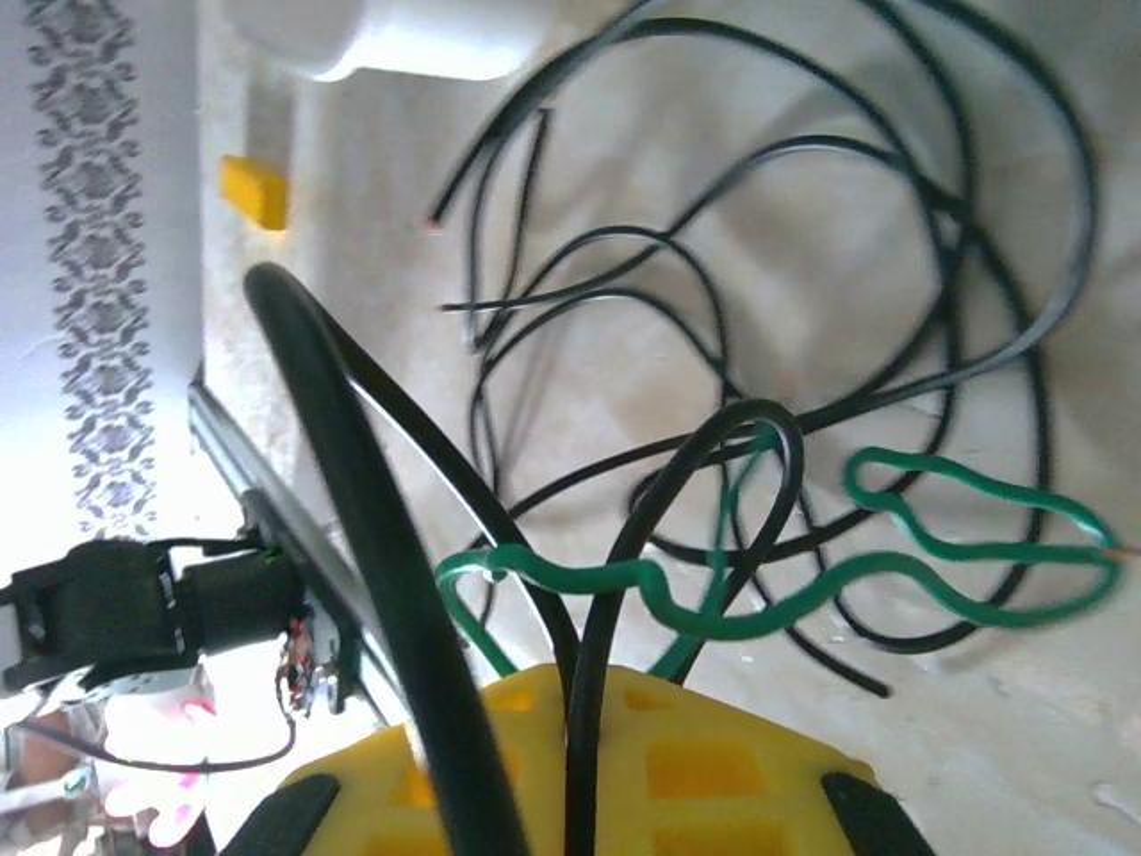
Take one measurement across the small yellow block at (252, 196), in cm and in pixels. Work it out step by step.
True size ≈ 3.4 cm
Opposite edges: (243, 215), (268, 166)
Size in the image = sqrt((268 - 243)^2 + (215 - 166)^2) = 55 px
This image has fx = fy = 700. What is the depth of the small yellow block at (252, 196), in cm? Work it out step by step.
Distance from the camera = focal length * true size / size in the image = 700 * 3.4 / 55 = 43.3 cm
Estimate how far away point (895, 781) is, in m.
0.156
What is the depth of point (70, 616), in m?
0.378
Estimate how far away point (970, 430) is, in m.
0.137
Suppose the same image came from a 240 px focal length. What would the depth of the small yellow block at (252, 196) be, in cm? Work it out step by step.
Distance from the camera = focal length * true size / size in the image = 240 * 3.4 / 55 = 14.8 cm
